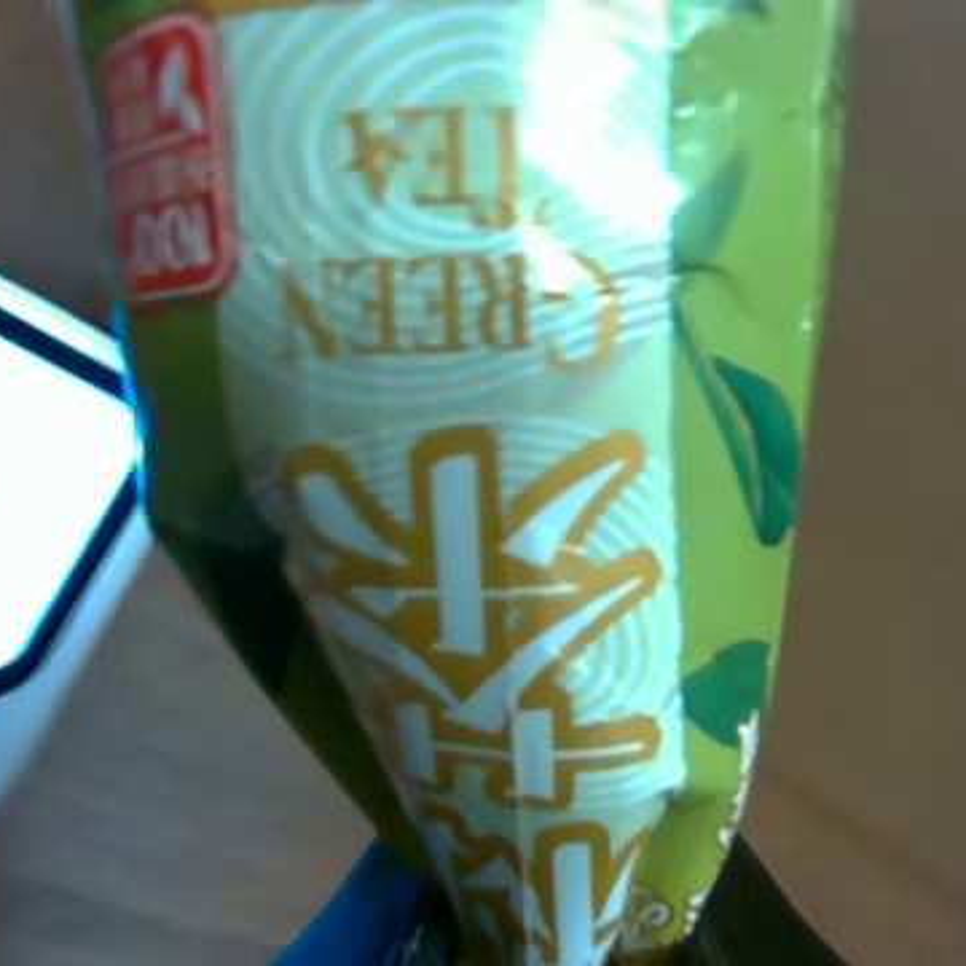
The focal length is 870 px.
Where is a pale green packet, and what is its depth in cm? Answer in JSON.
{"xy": [473, 202], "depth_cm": 5.6}
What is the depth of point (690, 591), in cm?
6.4
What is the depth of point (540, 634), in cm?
6.0
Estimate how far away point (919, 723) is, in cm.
39.2
